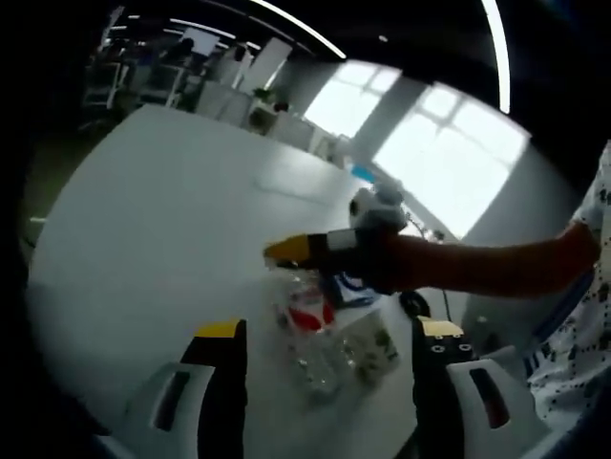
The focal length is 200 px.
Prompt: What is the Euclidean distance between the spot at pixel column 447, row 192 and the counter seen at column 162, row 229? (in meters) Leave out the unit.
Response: 2.73

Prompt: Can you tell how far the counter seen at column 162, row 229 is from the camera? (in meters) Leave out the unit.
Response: 0.22

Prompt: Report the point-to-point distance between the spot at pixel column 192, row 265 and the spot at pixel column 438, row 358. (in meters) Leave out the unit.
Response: 0.26

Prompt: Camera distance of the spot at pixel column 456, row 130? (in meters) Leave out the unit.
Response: 2.04

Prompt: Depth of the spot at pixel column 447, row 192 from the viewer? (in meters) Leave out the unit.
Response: 2.20

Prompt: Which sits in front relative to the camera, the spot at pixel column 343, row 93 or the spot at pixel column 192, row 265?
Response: spot at pixel column 192, row 265

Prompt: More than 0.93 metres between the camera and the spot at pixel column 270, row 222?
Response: no

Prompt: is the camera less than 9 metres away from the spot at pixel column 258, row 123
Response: yes

